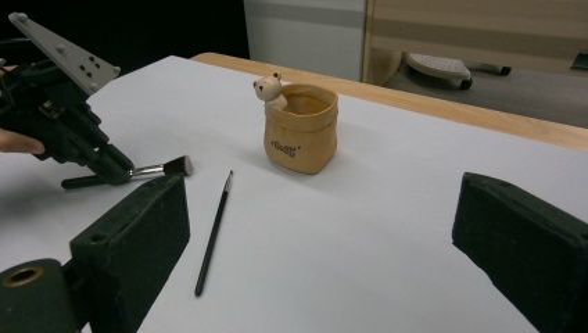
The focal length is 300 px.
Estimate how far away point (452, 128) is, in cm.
39.0
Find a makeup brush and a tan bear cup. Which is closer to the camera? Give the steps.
Makeup brush: at (180, 164), depth ≈ 34.3 cm
Tan bear cup: at (301, 126), depth ≈ 29.7 cm
Comparison: 29.7 < 34.3
Answer: tan bear cup
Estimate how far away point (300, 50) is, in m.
1.69
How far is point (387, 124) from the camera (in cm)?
40.8
